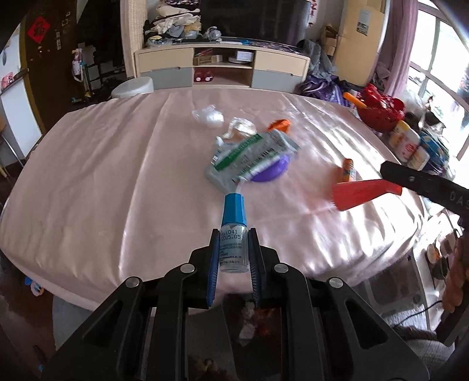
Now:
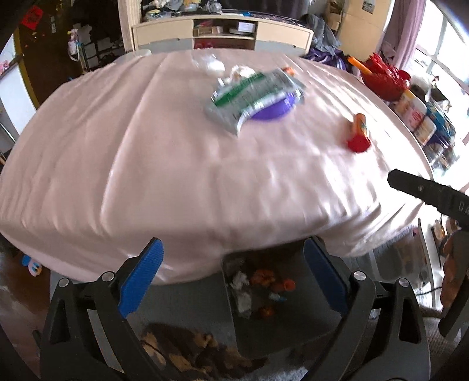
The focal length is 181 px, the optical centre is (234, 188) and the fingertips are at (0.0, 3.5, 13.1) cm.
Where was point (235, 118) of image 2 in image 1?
[234, 183]
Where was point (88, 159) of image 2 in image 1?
[100, 215]
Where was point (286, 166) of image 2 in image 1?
[277, 229]
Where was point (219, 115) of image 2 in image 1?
[220, 180]
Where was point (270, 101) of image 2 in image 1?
[265, 165]
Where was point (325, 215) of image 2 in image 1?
[310, 271]
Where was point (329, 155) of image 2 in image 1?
[318, 212]
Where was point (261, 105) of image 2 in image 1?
[258, 170]
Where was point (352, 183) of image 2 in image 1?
[337, 238]
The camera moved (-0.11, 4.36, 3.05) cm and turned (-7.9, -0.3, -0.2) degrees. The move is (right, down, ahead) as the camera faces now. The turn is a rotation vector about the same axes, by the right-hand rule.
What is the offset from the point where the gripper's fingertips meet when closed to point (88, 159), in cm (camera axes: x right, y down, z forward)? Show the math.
Same point in image 1: (100, 215)
Lens distortion: too large to triangulate
Depth by eye: about 16.2 cm
Right of the camera: about -17.4 cm
Down from the camera: about -3.5 cm
From the fingertips = (right, down, depth) - fingertips = (-17.4, -3.5, 16.2) - (0.0, 3.5, 13.1) = (-17.4, -7.0, 3.1) cm
If I closed now, would that point be between the fingertips? no
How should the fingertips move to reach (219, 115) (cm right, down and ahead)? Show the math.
Same point in image 1: (220, 180)
Lens distortion: too large to triangulate
Depth by eye: about 20.0 cm
Right of the camera: about -1.8 cm
Down from the camera: about -8.7 cm
From the fingertips = (right, down, depth) - fingertips = (-1.8, -8.7, 20.0) - (0.0, 3.5, 13.1) = (-1.8, -12.2, 6.9) cm
If I closed now, would that point be between the fingertips? no
